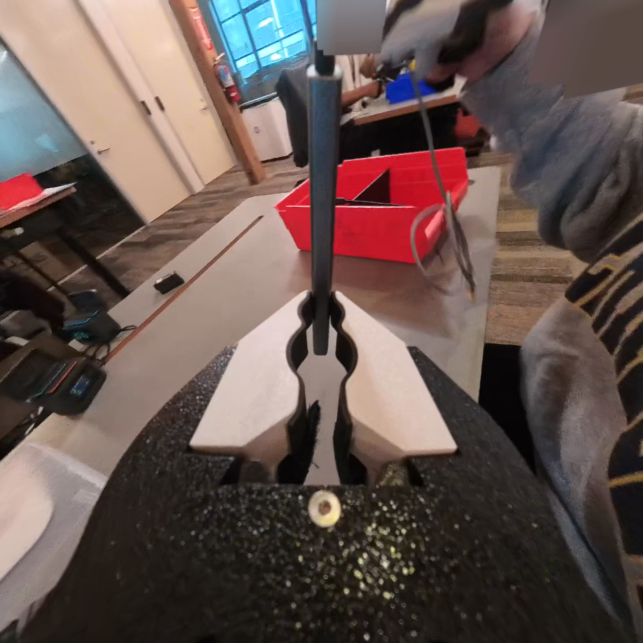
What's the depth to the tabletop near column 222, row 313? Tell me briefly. 19.6 inches or so.
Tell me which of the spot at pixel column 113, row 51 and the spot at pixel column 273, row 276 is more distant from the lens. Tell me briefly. The spot at pixel column 113, row 51, by depth.
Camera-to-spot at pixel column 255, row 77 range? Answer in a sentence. It's roughly 171.9 inches from the lens.
